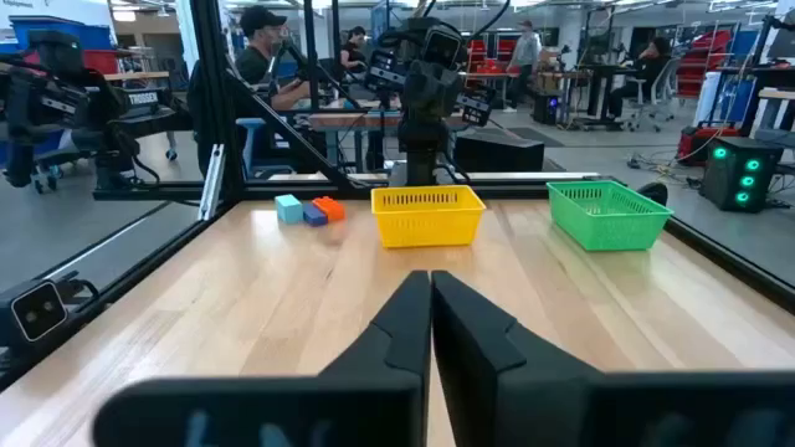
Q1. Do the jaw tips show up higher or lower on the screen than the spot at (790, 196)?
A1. lower

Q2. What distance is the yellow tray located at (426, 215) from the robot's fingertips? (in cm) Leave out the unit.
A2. 43

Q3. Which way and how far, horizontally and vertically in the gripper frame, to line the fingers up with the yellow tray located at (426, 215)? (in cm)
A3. right by 3, down by 12

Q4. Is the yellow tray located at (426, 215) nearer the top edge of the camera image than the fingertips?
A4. yes

